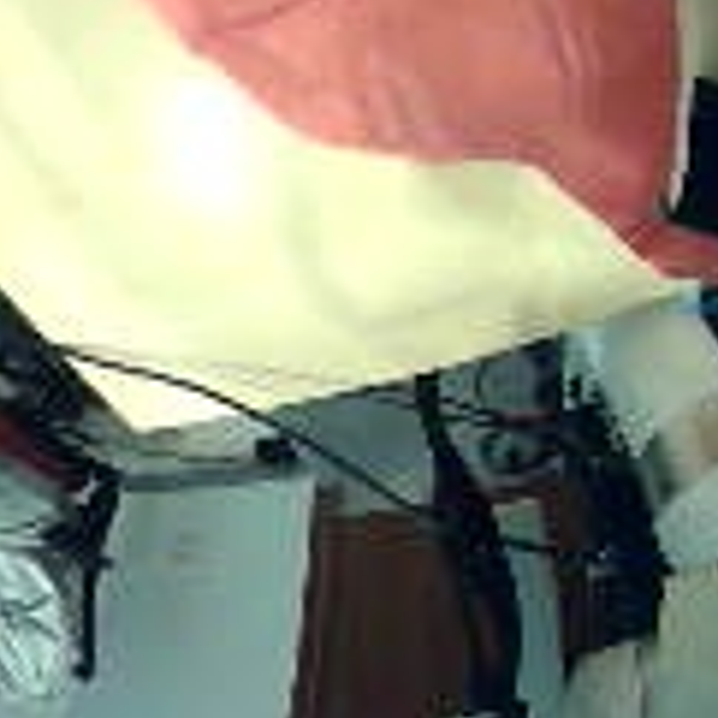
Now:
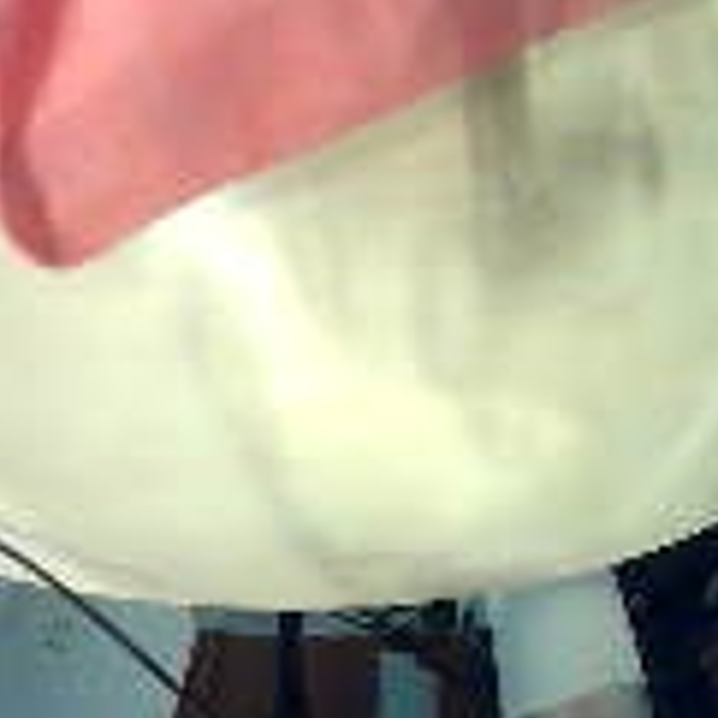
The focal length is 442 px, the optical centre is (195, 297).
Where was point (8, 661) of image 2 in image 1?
[140, 583]
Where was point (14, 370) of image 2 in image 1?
[151, 176]
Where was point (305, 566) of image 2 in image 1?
[426, 314]
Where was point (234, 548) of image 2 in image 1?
[361, 309]
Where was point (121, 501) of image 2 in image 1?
[257, 285]
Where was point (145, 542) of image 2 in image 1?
[282, 329]
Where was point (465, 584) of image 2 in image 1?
[567, 314]
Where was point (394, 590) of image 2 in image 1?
[506, 330]
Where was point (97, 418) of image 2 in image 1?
[229, 198]
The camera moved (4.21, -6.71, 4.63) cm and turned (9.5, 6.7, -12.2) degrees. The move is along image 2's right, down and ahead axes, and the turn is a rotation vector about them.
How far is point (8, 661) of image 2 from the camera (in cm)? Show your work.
Same point in image 1: (140, 583)
Lens distortion: too large to triangulate
Depth ≈ 127.6 cm
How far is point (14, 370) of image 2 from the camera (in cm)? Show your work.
Same point in image 1: (151, 176)
Lens distortion: too large to triangulate
Depth ≈ 19.5 cm
